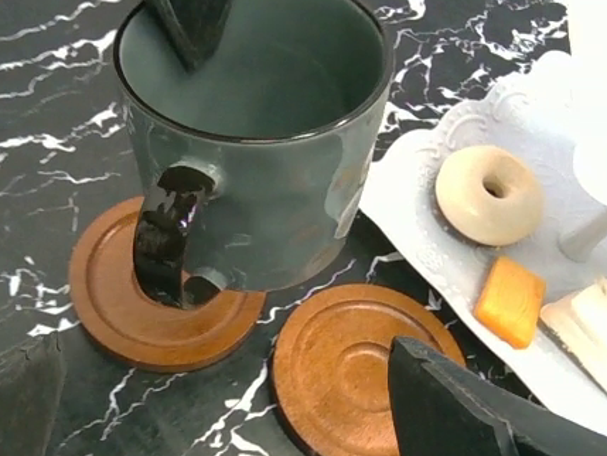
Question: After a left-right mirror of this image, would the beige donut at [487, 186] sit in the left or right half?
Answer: left

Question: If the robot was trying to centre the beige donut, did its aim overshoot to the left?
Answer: yes

